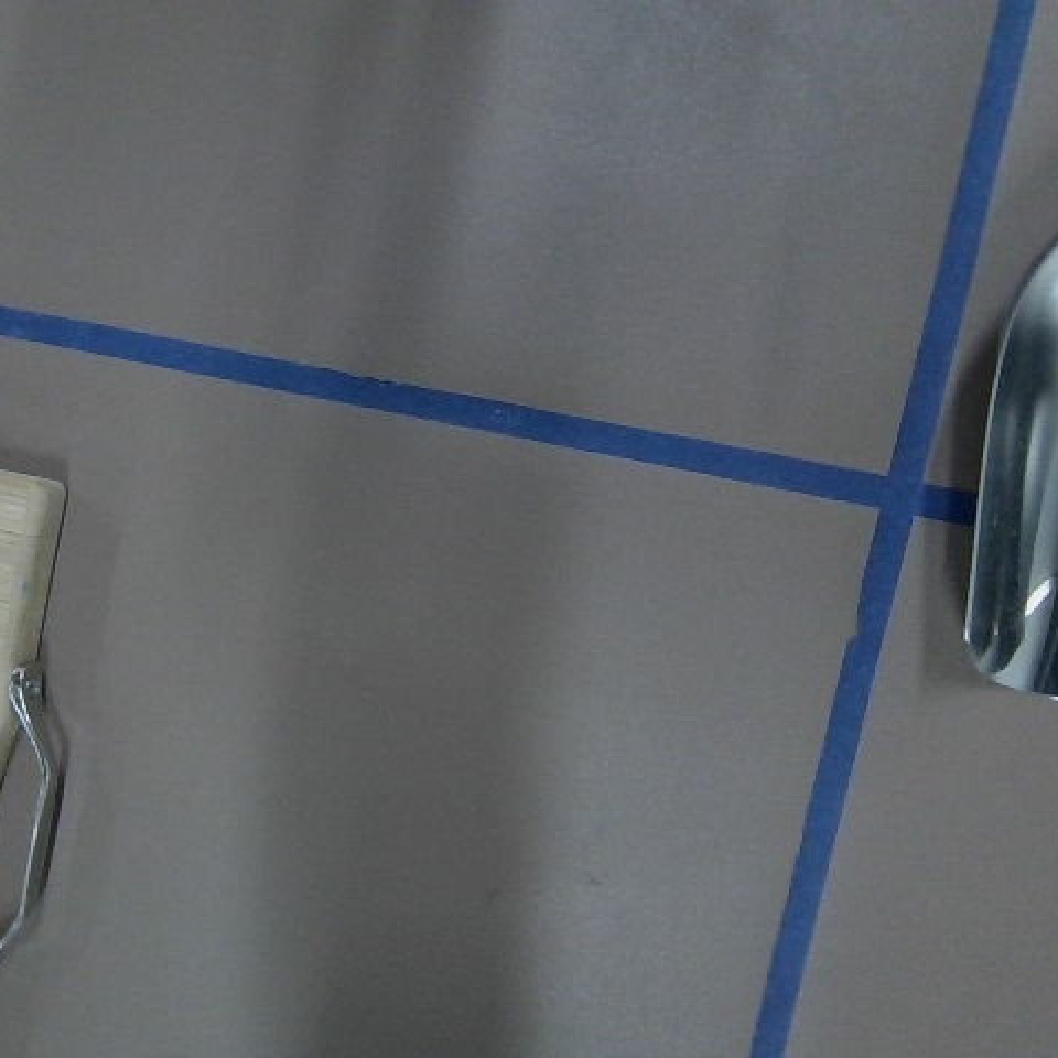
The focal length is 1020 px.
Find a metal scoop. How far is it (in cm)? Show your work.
Position in the image: (1052, 554)
Opposite edges: (1041, 258), (1041, 693)
Span in pixels = 693 - 258 = 435 px
True span ≈ 12.1 cm
Depth = focal length × true span / span in pixels = 1020 × 12.1 / 435 = 28.4 cm
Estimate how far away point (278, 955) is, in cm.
34.0
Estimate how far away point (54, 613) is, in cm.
34.7
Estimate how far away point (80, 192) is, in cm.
33.9
